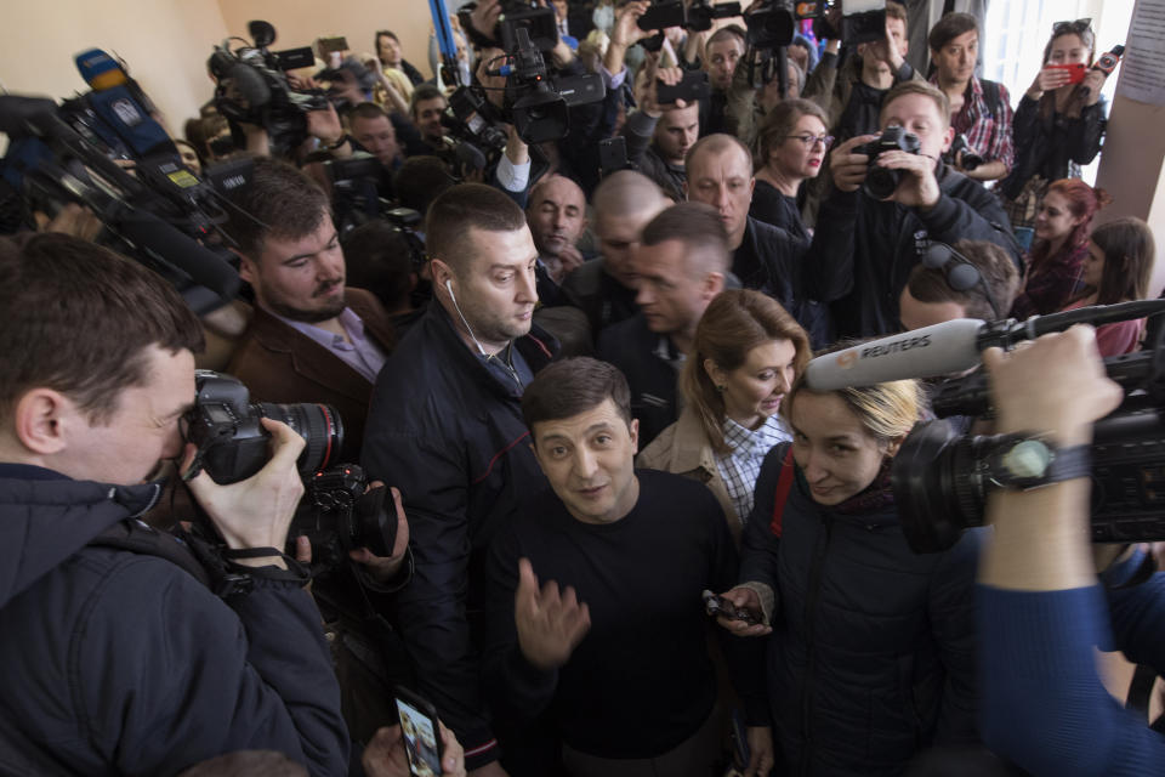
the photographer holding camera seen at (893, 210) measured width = 1.9 feet
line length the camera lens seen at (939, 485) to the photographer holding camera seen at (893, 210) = 4.2 feet
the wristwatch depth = 2.1 feet
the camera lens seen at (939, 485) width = 0.4 feet
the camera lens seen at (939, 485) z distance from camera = 2.3 feet
